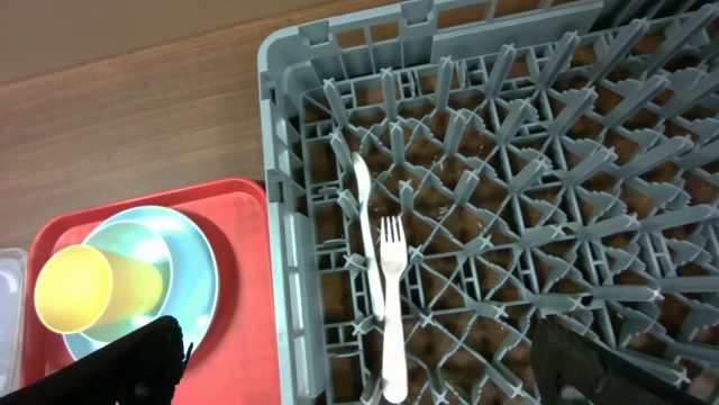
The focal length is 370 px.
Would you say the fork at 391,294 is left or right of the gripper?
That's right.
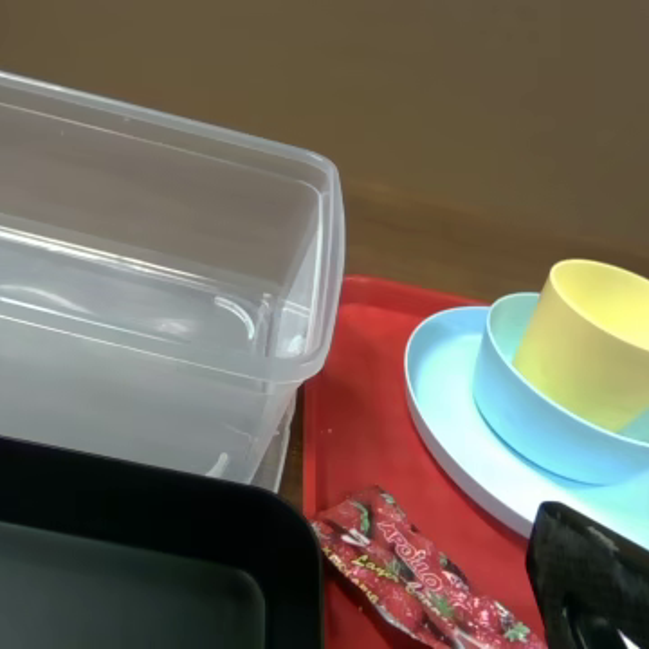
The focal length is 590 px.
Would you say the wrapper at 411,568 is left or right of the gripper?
That's right.
